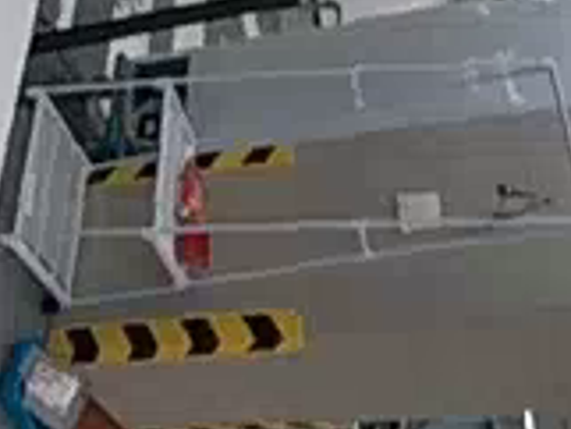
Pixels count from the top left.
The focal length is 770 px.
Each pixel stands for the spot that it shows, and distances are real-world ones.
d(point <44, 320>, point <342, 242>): 0.961 m
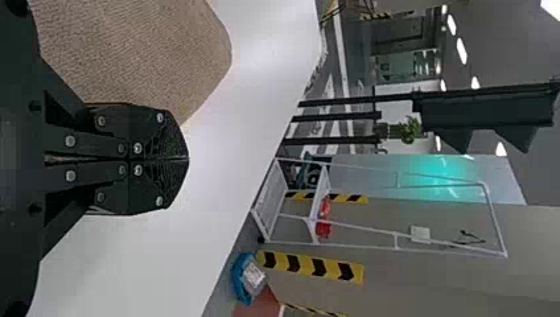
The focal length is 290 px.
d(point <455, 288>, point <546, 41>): 4.244 m
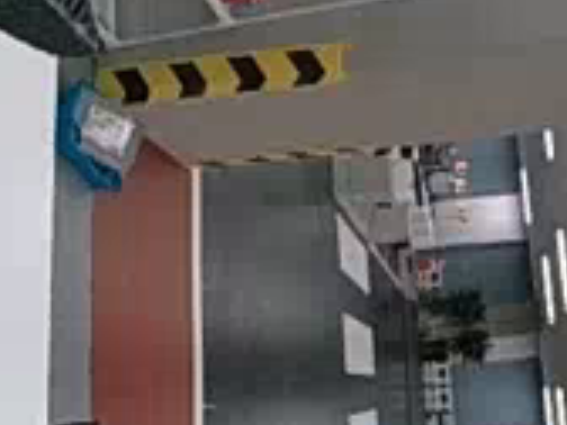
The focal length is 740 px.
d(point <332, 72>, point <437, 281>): 13.538 m
